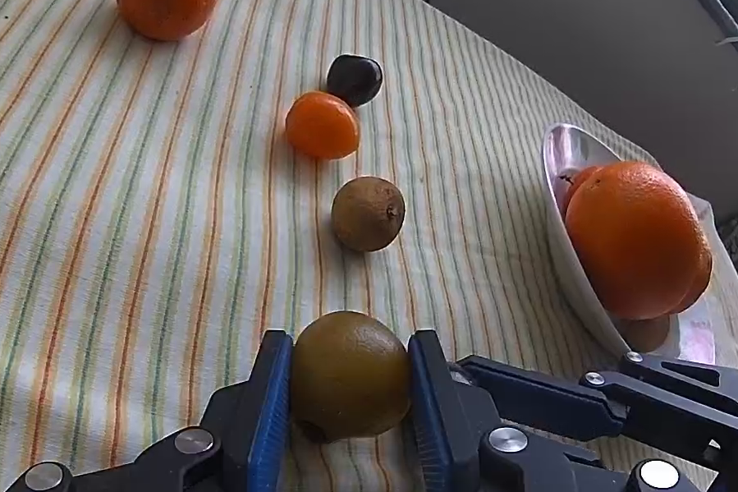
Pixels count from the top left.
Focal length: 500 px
### Determine the physical width of the brown kiwi-like fruit at (367,219).
around 0.024 metres

### distance from camera to the brown kiwi-like fruit at (367,219)?
around 0.162 metres

